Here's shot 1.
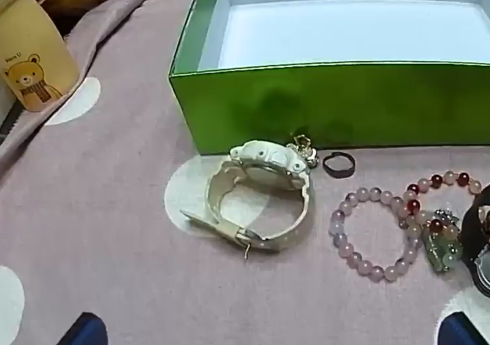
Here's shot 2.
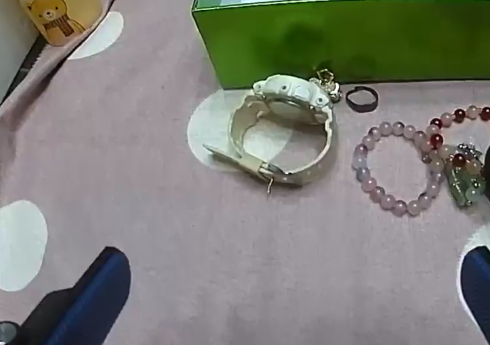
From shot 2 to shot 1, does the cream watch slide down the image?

yes

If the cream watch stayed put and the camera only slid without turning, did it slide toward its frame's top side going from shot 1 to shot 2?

no

